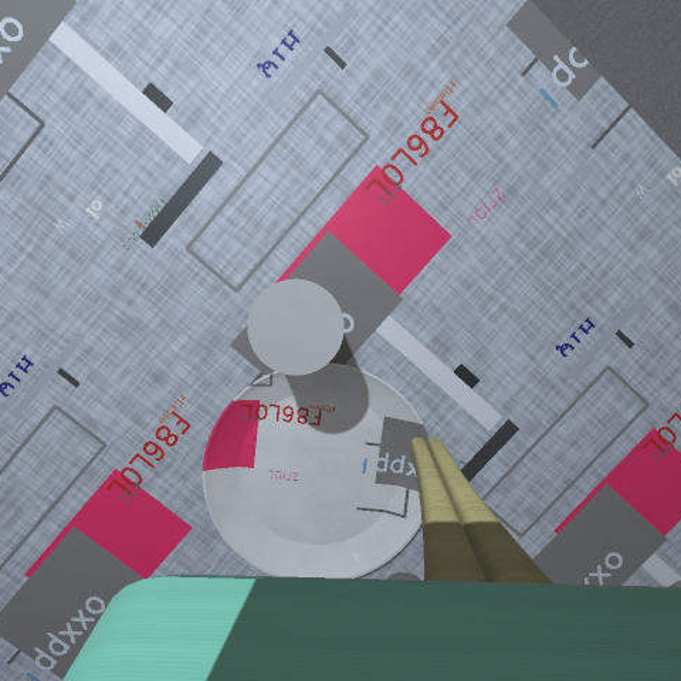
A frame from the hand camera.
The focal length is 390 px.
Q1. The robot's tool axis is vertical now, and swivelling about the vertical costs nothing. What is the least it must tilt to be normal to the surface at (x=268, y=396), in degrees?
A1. about 25 degrees

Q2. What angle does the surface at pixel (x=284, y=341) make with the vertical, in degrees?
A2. about 90 degrees

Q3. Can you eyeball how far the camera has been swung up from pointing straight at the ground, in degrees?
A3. about 8 degrees

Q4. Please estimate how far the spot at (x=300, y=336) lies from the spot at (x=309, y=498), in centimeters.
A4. about 15.1cm

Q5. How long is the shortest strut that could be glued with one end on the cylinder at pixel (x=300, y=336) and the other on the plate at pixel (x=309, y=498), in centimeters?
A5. about 0.8cm

